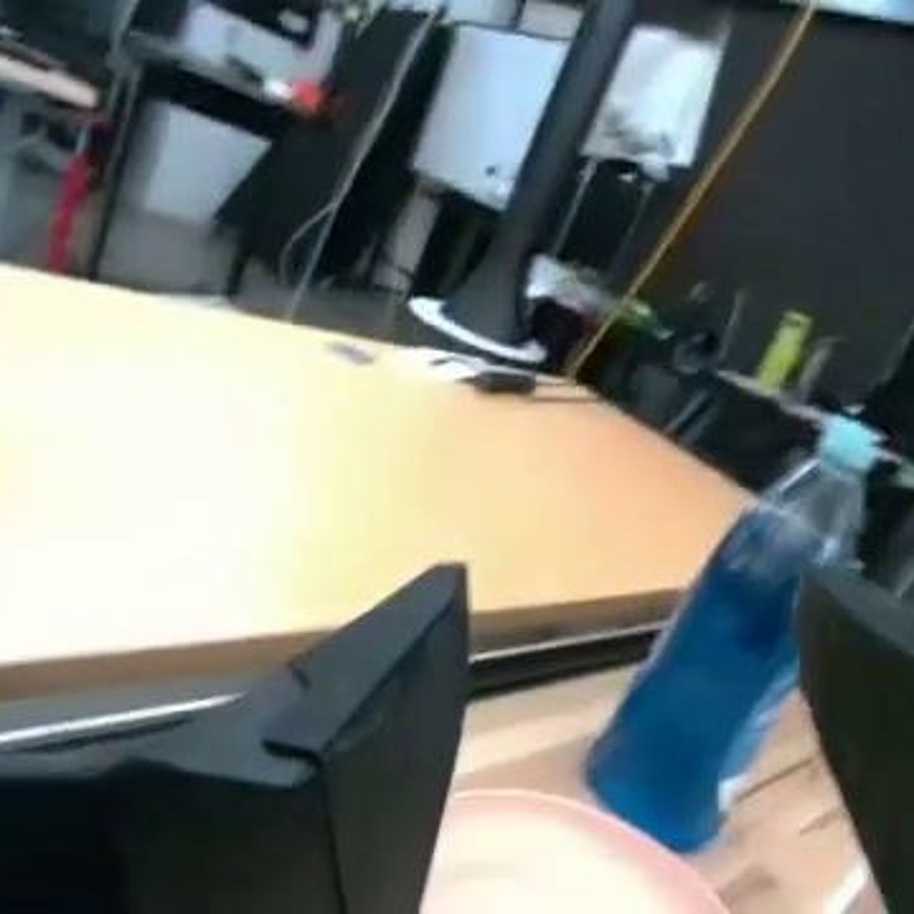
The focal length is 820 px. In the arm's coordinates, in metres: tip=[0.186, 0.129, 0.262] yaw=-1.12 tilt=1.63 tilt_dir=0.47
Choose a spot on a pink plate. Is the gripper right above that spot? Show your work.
Pink plate: pixel (562, 861)
Going straight down, the gripper lands: below the image
Offset right in the image ≈ 0.109 m
Offset up in the image ≈ 0.256 m
Image right, in the arm's axes = (cos(yaw), sin(yaw)) = (cos(-1.12), sin(-1.12)) = (0.436, -0.900)
Image up, in the arm's axes = (-sin(yaw), cos(yaw)) = (0.900, 0.436)
Move = offset right · image right + offset up · image up = 0.109 · (0.436, -0.900) + 0.256 · (0.900, 0.436) = (0.278, 0.014) m
Goal = tip + move = (0.186, 0.129) + (0.278, 0.014) = (0.464, 0.143) m
Length of the move = √(0.278² + 0.014²) = 0.278 m
Lined up (within 0.02 m)? 0.278 ≥ 0.02, so no
